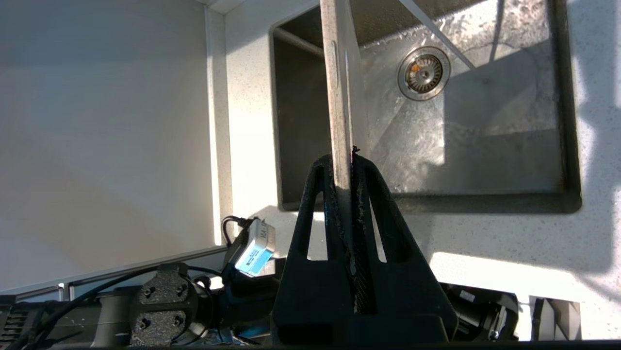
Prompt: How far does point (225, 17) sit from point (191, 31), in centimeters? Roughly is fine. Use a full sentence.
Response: The vector from point (191, 31) to point (225, 17) has a length of 10 centimeters.

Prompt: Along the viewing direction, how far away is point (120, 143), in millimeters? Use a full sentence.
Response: Seen from the camera, point (120, 143) lies at a depth of 692 millimeters.

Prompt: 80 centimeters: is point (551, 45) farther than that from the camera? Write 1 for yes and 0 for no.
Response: 0

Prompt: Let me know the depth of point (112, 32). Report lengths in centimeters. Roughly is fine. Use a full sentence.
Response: The distance between the lens and point (112, 32) is 68 centimeters.

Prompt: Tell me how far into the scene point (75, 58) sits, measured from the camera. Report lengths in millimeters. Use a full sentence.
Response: Point (75, 58) is at a depth of 626 millimeters.

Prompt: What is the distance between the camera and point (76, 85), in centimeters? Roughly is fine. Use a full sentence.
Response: Along the camera's viewing axis, point (76, 85) is 63 centimeters out.

